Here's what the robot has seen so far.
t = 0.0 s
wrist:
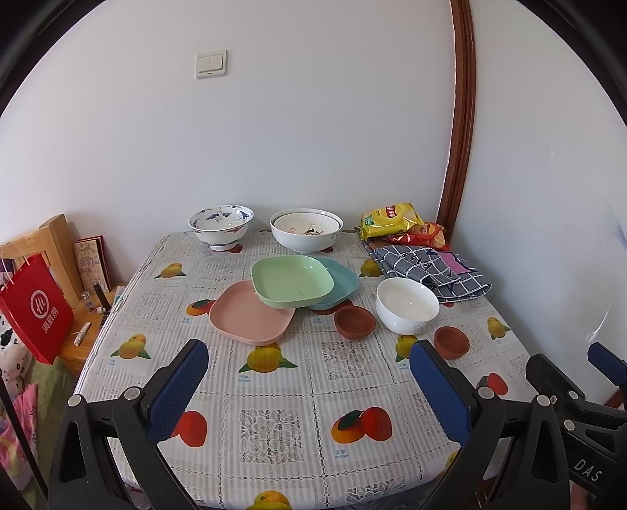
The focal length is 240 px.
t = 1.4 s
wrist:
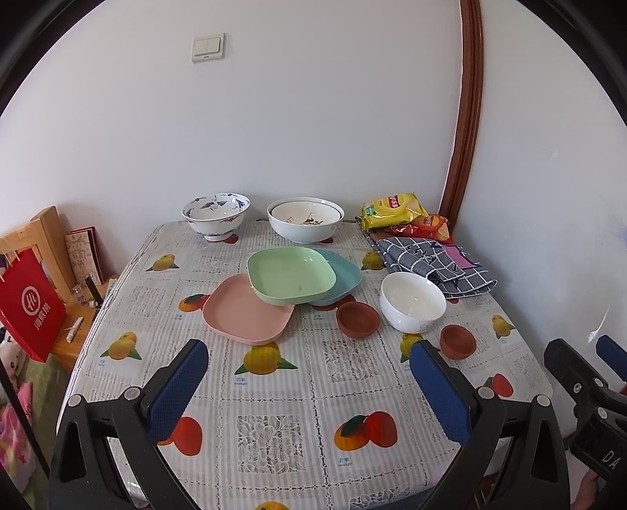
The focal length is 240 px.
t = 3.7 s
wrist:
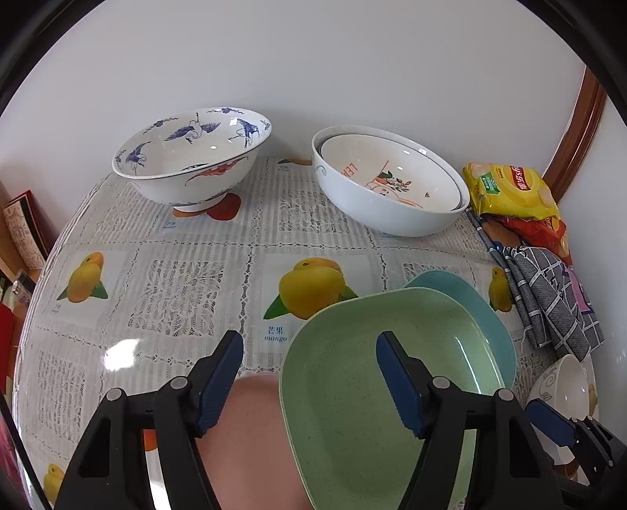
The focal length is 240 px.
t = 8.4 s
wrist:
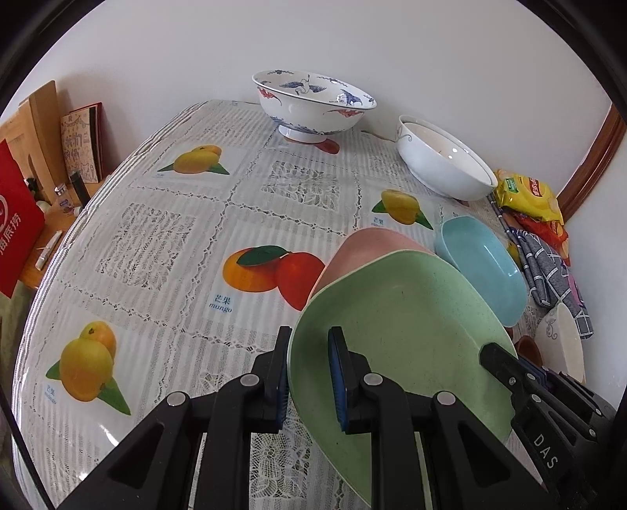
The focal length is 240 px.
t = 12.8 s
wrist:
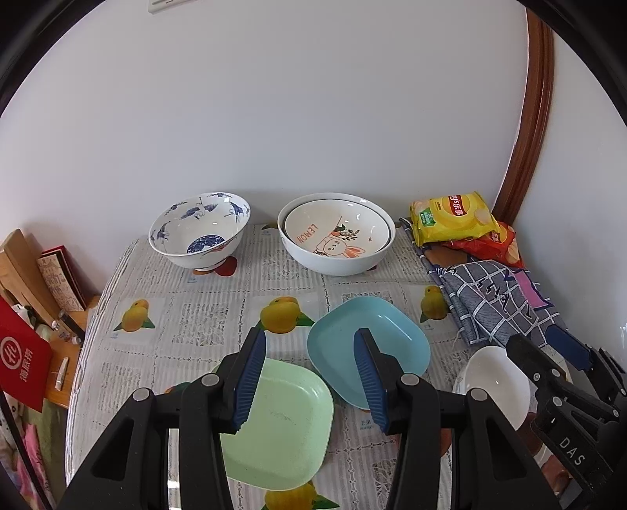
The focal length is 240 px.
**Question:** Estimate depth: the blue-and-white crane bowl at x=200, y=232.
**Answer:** 433 millimeters

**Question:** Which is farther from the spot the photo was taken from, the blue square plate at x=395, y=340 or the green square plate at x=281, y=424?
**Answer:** The blue square plate

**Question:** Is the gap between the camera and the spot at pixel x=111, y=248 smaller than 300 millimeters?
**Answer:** No

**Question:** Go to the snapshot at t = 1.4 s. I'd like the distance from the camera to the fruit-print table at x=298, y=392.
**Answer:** 294 millimeters

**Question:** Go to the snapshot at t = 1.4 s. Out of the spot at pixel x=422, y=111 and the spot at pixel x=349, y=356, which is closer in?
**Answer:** The spot at pixel x=349, y=356

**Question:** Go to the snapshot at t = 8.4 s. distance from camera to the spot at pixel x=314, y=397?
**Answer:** 107 millimeters

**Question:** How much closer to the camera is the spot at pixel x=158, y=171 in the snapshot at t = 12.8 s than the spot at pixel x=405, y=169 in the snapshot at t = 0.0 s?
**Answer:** 327 millimeters

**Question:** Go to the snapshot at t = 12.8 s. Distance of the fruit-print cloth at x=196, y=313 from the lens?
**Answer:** 332 millimeters

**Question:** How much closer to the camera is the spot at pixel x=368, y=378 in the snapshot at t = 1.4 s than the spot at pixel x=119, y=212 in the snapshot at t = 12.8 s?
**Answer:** 102 millimeters

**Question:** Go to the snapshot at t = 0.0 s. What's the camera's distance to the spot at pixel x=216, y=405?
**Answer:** 279 millimeters

